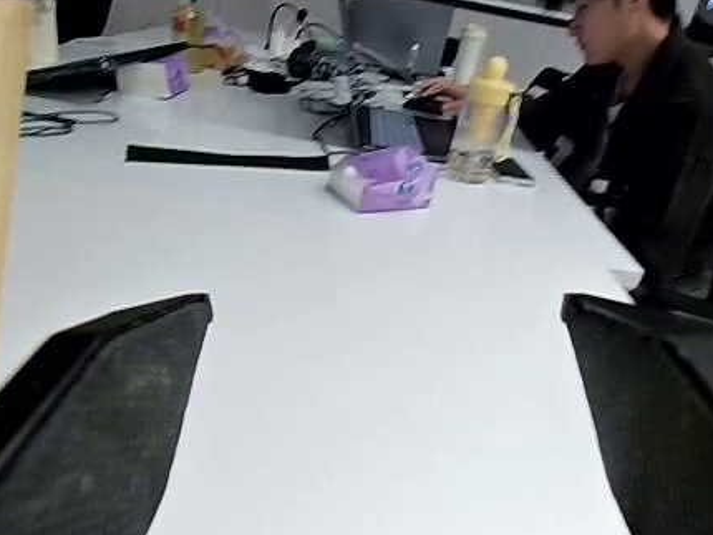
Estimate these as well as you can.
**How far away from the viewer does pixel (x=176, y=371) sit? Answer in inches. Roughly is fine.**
It's 4 in away.

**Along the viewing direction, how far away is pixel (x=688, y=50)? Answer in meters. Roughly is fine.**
Estimated at 0.81 m.

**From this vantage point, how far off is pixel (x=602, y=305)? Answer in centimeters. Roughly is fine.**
9 cm from the camera.

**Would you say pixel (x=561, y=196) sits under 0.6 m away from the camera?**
no

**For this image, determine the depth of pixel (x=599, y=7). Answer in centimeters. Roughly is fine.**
Maybe 85 cm.

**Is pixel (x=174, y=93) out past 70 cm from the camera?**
yes

